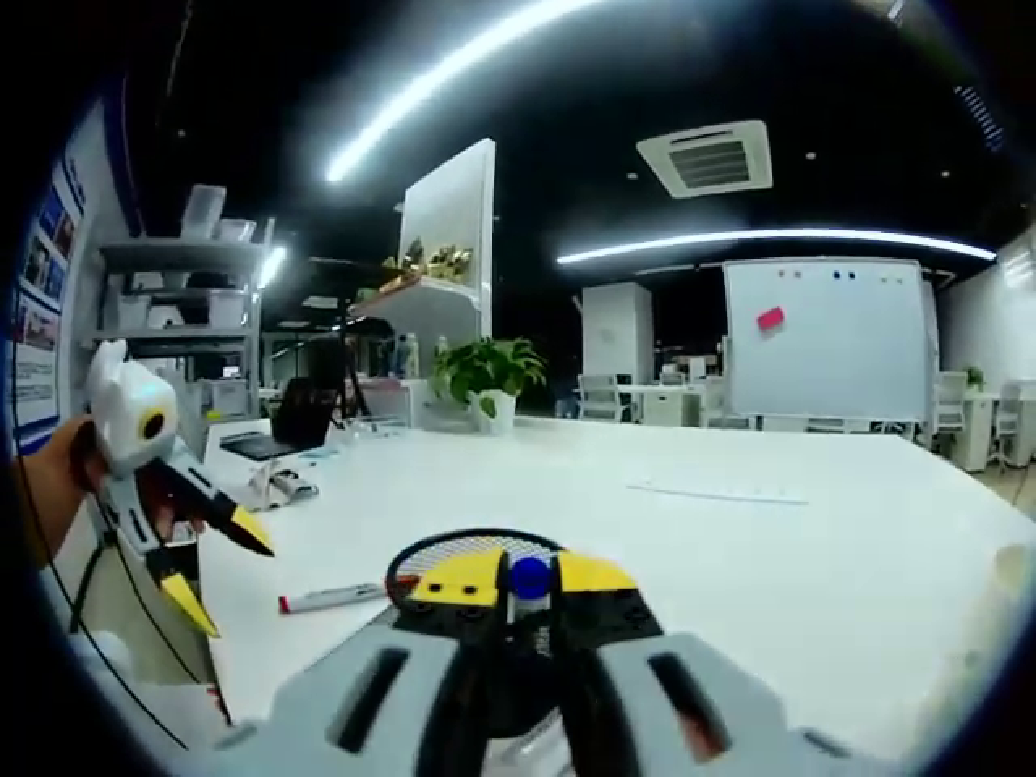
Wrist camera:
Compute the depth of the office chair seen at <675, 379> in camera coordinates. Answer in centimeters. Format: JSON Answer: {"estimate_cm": 538}
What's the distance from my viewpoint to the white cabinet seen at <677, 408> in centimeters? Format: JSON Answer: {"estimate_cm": 299}
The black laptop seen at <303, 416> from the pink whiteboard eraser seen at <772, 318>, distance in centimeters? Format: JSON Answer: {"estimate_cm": 161}
